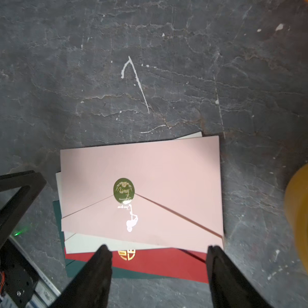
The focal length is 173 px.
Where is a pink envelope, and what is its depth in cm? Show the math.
Position in the image: (151, 165)
Edge pixels: (138, 143), (143, 242)
Size in the image = sqrt((143 - 138)^2 + (242 - 143)^2) = 99 px
Physical size ≈ 11.3 cm
Depth = focal length * physical size / size in the image = 173 * 11.3 / 99 = 19.7 cm
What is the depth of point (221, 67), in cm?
17.0
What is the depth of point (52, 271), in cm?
27.0
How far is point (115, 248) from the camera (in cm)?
22.4
